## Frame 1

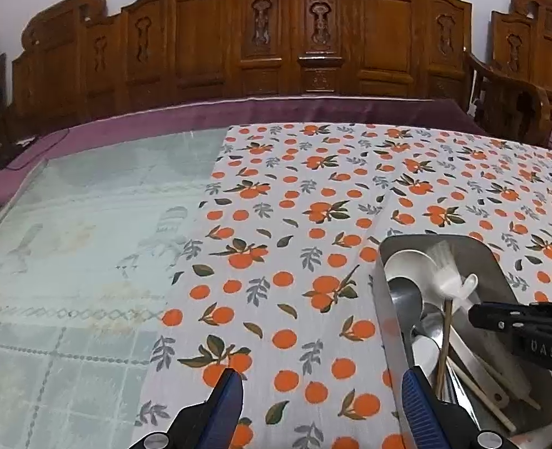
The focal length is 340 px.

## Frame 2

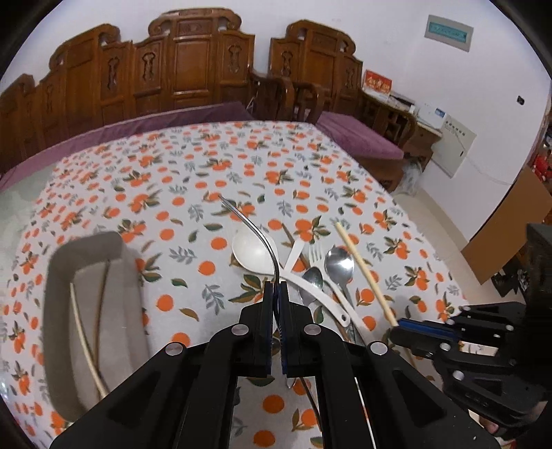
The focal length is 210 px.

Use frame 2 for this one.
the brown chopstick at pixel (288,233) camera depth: 308 millimeters
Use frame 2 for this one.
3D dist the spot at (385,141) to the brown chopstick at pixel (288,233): 1043 millimeters
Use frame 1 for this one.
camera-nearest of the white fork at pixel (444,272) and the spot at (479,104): the white fork at pixel (444,272)
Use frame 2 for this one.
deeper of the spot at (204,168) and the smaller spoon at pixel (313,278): the spot at (204,168)
